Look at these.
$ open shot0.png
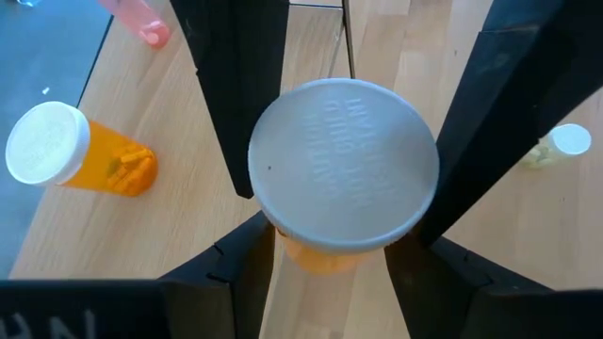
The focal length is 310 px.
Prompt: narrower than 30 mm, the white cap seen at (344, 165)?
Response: No.

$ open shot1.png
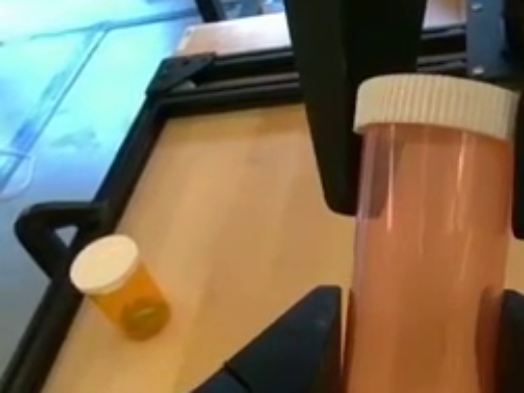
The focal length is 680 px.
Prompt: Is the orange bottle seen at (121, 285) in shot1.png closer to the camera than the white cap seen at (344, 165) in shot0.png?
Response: No.

